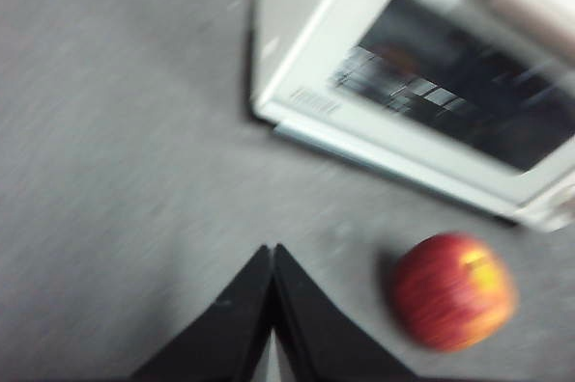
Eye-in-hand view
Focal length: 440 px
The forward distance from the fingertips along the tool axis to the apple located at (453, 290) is 0.134 m.
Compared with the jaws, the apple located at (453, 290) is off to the right.
